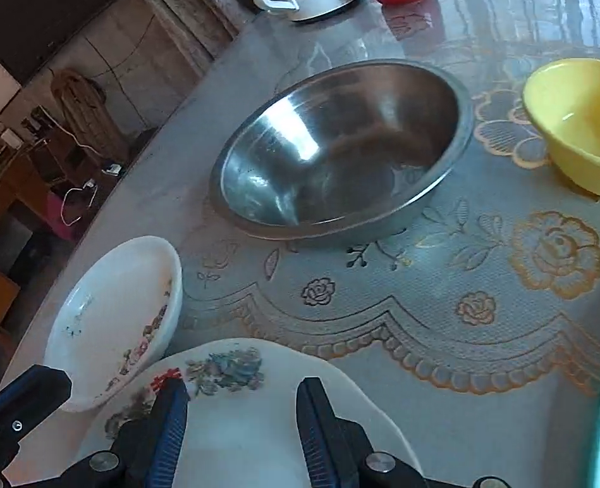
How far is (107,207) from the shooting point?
1.482ft

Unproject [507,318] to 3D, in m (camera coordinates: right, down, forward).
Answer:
(0.103, 0.033, 0.169)

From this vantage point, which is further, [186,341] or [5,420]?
[186,341]

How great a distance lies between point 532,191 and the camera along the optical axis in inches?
8.10

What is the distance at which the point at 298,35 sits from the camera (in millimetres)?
546

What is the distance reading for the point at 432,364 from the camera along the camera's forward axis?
0.563 feet

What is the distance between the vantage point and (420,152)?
0.832 feet

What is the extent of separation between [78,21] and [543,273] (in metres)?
1.721

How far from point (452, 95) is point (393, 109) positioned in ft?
0.197

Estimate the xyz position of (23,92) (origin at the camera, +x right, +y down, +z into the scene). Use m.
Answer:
(-1.542, -0.935, 1.700)

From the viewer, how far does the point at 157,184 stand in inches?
16.52

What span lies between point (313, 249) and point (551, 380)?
0.163 m

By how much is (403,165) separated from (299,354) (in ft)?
0.526

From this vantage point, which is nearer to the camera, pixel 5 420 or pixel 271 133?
pixel 5 420

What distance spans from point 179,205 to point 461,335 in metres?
0.286

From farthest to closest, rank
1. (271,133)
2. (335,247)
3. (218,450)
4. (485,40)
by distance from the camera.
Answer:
(485,40), (271,133), (335,247), (218,450)

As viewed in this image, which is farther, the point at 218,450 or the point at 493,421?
the point at 218,450

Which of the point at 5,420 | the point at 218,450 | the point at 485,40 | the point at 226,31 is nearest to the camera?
the point at 5,420

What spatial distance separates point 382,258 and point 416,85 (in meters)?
0.123

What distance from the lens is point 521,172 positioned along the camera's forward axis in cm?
21.8

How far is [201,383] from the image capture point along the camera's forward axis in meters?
0.181

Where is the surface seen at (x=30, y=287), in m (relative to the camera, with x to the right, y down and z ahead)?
(-1.891, 0.269, 2.245)

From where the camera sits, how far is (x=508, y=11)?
35.3cm
